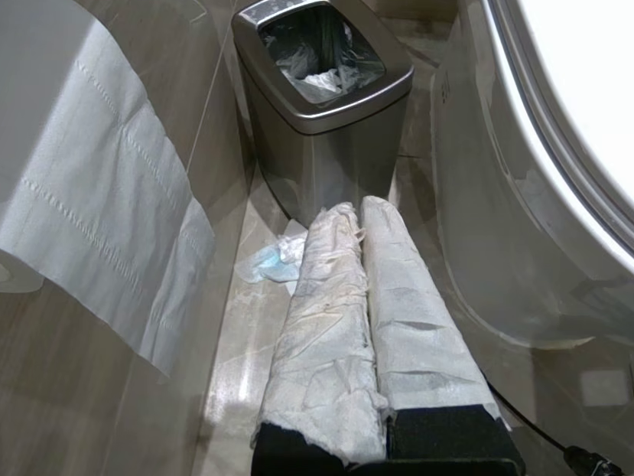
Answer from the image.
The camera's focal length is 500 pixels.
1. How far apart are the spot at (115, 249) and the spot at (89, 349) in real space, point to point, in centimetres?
21.1 centimetres.
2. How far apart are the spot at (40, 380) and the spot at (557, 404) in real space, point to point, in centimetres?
66.5 centimetres.
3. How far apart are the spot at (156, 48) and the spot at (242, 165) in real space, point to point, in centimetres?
38.8 centimetres.
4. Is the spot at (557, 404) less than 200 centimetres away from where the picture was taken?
Yep.
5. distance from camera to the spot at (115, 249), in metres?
0.225 metres.
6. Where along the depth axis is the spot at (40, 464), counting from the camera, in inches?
13.4 inches.
